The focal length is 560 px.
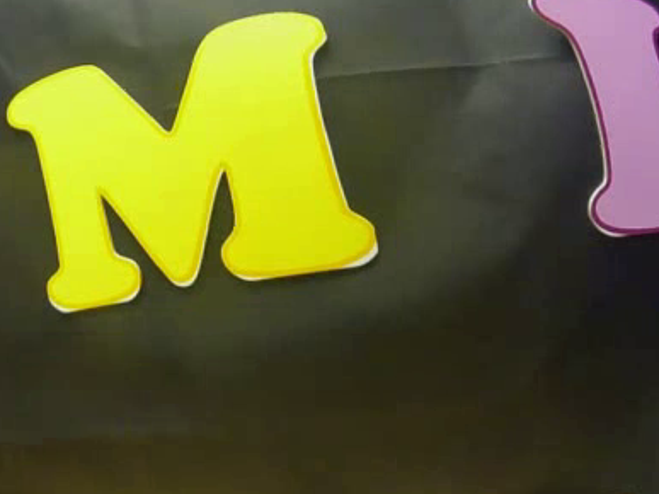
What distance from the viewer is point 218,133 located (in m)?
0.504

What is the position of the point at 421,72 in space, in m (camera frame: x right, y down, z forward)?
(0.093, -0.191, 0.493)

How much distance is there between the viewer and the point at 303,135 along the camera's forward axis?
500mm

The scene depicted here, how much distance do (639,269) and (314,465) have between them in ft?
1.393

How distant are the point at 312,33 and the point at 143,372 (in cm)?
42.9

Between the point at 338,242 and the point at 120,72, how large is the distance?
0.969 feet

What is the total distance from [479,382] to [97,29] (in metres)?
0.573

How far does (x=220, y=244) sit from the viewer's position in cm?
51.1

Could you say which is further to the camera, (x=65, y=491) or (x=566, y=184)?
(x=65, y=491)

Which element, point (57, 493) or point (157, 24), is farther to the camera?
point (57, 493)

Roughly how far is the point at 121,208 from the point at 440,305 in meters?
0.323

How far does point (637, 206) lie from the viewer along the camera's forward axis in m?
0.482

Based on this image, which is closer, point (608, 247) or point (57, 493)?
point (608, 247)

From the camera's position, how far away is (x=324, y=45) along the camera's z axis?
498 mm

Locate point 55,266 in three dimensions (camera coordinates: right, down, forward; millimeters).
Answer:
(-282, 12, 521)

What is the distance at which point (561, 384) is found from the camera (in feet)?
1.703

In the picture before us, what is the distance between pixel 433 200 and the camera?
0.497 metres

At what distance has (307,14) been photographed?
1.649 ft

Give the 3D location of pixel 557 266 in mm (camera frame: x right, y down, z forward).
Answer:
(219, 8, 496)

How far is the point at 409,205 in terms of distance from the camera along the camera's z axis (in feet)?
1.634

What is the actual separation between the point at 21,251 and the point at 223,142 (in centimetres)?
25.6
